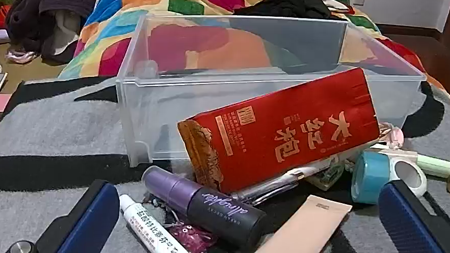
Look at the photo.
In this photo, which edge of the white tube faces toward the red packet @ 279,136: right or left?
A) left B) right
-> B)
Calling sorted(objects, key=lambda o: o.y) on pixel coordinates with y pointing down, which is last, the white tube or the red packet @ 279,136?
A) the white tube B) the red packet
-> A)
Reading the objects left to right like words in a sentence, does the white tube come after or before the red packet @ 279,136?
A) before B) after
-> A)
